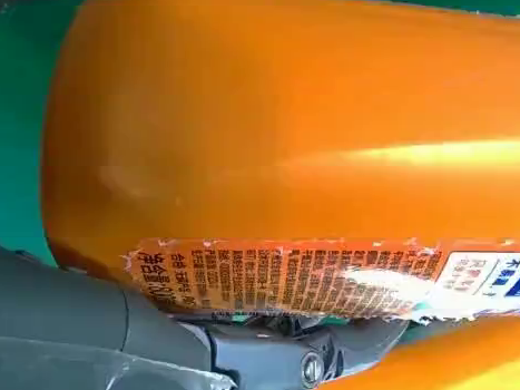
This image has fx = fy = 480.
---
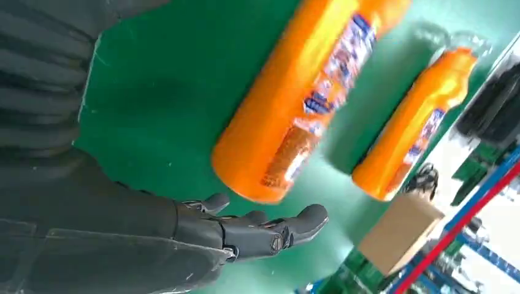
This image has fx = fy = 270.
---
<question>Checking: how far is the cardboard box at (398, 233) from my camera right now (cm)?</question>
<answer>Around 76.2 centimeters.</answer>
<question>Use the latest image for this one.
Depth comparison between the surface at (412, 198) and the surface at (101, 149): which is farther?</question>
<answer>The surface at (412, 198).</answer>
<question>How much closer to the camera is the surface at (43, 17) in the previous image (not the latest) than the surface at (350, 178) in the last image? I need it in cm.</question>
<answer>38.6 centimeters.</answer>
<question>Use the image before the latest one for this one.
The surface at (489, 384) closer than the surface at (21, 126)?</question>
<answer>No.</answer>
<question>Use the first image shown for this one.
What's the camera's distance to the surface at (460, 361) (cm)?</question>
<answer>Around 26.0 centimeters.</answer>
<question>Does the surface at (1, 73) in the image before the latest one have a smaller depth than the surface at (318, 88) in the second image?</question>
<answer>Yes.</answer>
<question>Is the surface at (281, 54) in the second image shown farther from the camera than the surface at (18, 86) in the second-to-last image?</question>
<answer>Yes.</answer>
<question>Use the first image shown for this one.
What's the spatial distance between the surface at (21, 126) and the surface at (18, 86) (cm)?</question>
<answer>Around 1.5 centimeters.</answer>
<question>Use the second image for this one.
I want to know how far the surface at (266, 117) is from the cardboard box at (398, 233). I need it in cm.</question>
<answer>Around 71.6 centimeters.</answer>
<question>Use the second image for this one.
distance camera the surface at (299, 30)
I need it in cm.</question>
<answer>Around 22.2 centimeters.</answer>
